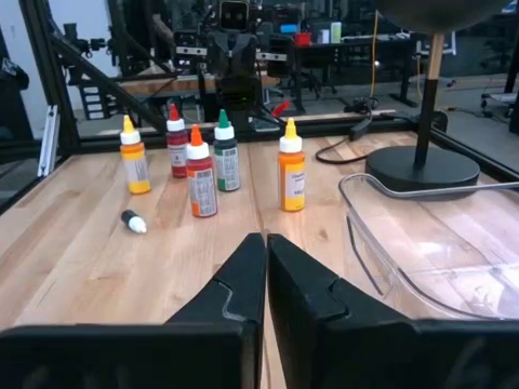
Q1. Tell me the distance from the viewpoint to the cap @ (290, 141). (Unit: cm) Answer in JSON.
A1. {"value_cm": 43.1}

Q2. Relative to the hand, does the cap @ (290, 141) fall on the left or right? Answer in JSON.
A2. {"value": "right"}

